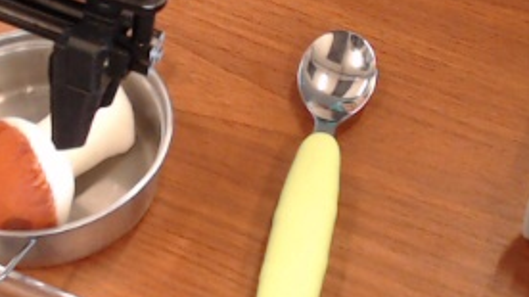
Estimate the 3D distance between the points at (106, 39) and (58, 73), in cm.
1.9
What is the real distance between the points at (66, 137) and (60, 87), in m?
0.022
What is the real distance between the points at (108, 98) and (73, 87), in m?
0.035
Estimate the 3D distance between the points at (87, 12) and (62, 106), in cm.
3.3
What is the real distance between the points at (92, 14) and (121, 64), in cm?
1.8
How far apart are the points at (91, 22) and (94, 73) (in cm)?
1.5
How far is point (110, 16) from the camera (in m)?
0.325
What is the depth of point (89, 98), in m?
0.334
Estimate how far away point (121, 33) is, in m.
0.331
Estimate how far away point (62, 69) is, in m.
0.330
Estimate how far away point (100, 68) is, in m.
0.326
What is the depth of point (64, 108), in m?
0.342
